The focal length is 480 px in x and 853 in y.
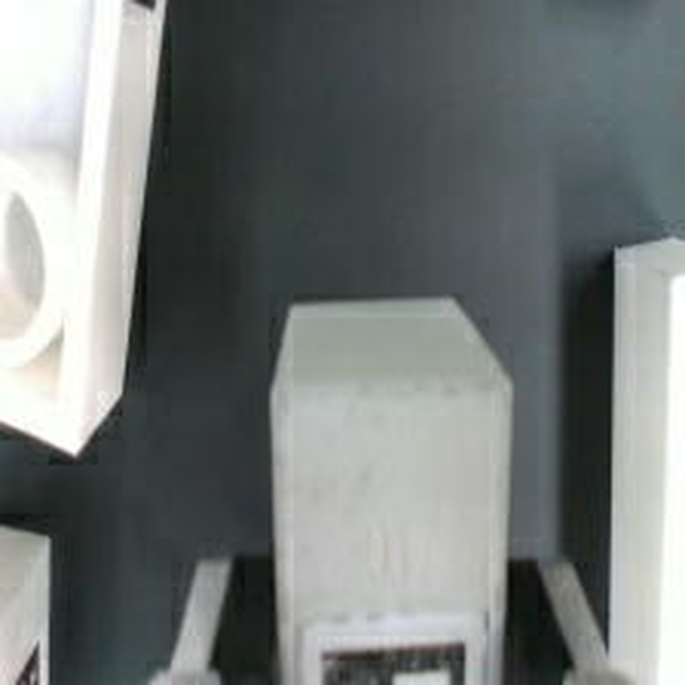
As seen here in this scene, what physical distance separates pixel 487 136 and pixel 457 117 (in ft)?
0.036

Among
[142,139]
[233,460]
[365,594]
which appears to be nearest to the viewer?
[365,594]

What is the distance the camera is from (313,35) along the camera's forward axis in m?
0.154

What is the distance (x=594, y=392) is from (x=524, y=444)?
2.7 cm

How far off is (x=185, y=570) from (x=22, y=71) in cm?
10.8

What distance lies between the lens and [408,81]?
0.516ft

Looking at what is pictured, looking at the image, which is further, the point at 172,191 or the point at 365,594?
the point at 172,191

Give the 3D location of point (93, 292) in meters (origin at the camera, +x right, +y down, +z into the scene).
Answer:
(-0.070, -0.007, 0.134)

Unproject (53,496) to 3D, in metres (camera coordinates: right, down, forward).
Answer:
(-0.105, 0.032, 0.173)

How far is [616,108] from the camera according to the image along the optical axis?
0.161m

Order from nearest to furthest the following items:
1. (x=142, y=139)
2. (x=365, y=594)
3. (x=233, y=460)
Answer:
(x=365, y=594)
(x=142, y=139)
(x=233, y=460)

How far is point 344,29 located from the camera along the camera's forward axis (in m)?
0.154

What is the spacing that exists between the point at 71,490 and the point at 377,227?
0.394 ft

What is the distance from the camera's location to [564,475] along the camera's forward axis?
17.8 cm

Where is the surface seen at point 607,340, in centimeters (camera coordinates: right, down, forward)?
(9.2, 0.1, 17.2)

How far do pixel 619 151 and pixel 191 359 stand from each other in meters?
0.151

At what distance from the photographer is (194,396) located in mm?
169

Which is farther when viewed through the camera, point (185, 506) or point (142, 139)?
point (185, 506)

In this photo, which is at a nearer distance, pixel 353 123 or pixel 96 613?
pixel 353 123

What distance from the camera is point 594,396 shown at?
0.175m

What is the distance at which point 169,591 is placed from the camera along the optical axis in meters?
0.179

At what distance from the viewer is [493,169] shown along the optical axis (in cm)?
16.2

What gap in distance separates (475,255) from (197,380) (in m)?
0.099
